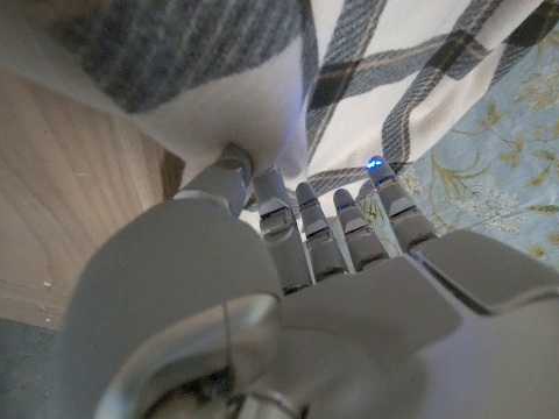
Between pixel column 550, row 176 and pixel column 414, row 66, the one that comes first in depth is pixel column 414, row 66.
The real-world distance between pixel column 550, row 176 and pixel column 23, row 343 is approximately 122.9cm.
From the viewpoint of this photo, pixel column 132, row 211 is 19.1cm away.
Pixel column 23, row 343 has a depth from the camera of 71.0cm.
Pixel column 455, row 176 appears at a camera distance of 58.9cm.
